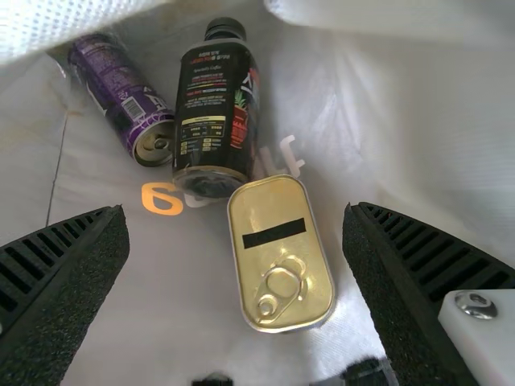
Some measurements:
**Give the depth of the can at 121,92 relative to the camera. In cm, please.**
31.0 centimetres.

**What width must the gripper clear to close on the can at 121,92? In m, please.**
0.055 metres.

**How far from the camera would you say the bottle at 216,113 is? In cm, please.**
24.3 centimetres.

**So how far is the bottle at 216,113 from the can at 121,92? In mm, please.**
128 millimetres.

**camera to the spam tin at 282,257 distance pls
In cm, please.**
20.6 centimetres.

